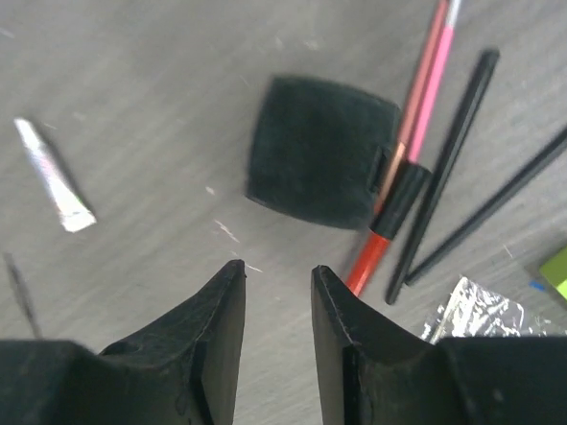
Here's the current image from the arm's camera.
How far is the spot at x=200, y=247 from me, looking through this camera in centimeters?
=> 24.5
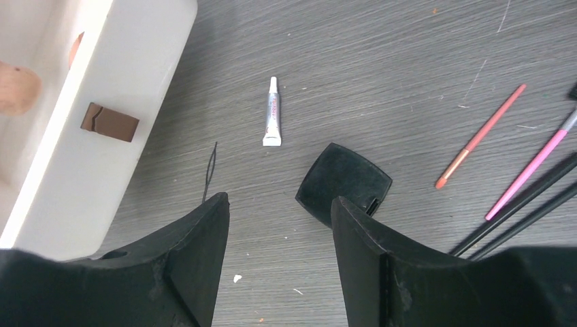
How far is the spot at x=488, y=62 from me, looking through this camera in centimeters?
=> 24.4
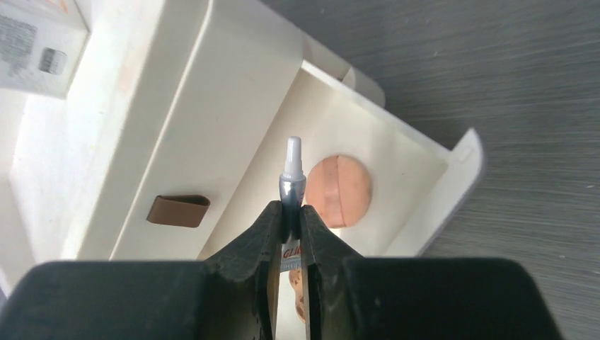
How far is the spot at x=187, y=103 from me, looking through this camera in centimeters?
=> 16.3
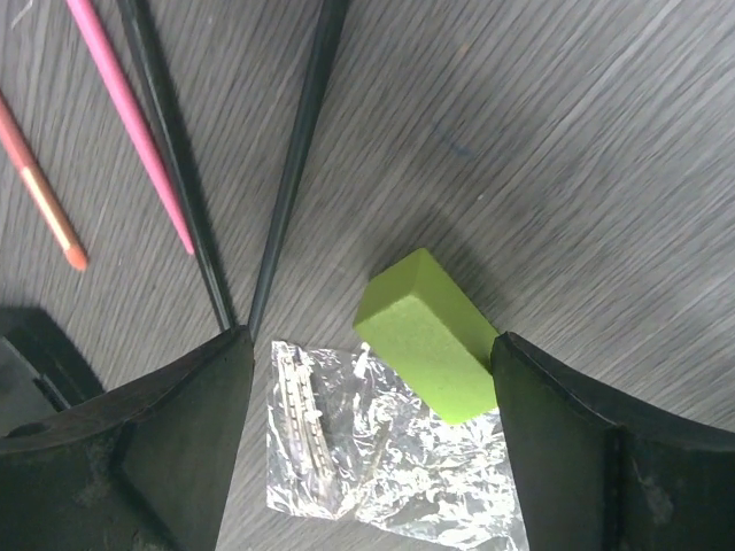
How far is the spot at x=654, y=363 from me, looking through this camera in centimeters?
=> 16.3
